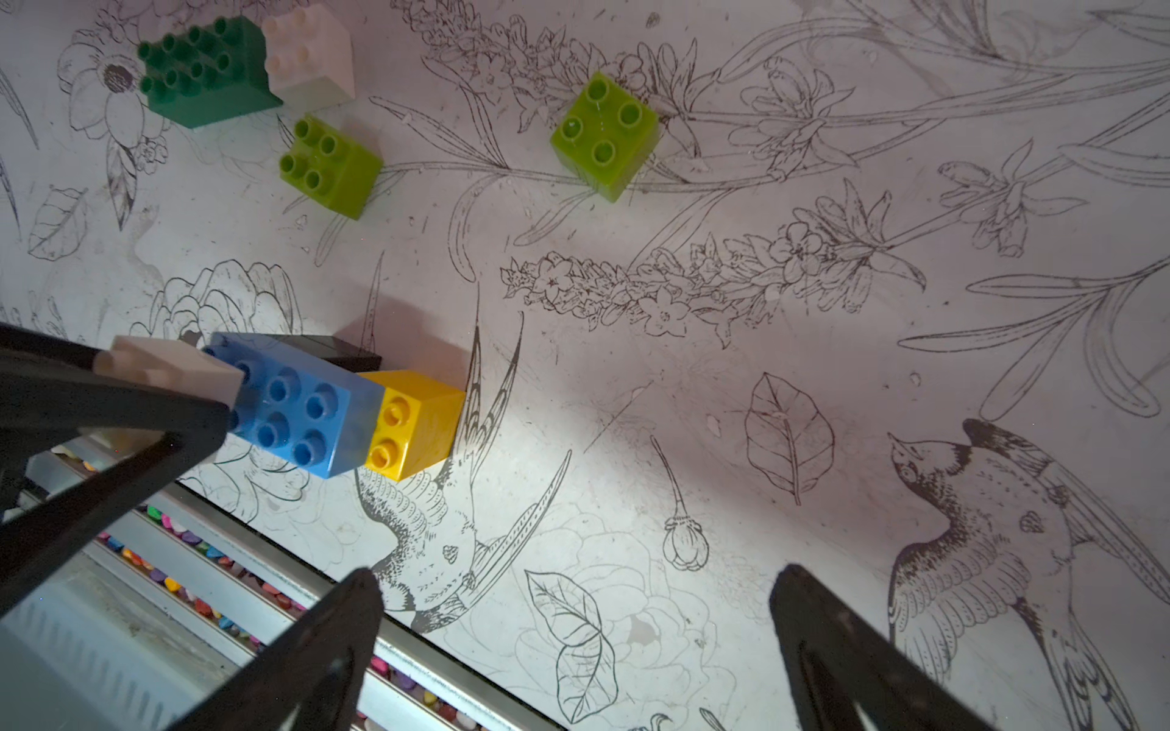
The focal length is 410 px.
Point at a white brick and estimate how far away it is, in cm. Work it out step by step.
Pixel: (306, 36)
Opposite edges: (265, 67), (352, 50)
Apparent span = sqrt((352 - 265)^2 + (67 - 50)^2) = 89 px
Real span: about 4.1 cm
Depth = focal length * real span / apparent span = 410 * 4.1 / 89 = 18.9 cm
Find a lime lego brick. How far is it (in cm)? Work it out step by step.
Pixel: (607, 133)
Opposite edges: (569, 110), (642, 164)
Apparent span = sqrt((642 - 569)^2 + (164 - 110)^2) = 91 px
Real span: about 3.6 cm
Depth = focal length * real span / apparent span = 410 * 3.6 / 91 = 16.2 cm
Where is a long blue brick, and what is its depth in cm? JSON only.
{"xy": [306, 407], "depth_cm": 14.2}
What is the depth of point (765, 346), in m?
0.17
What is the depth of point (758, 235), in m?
0.17
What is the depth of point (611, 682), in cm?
18.4
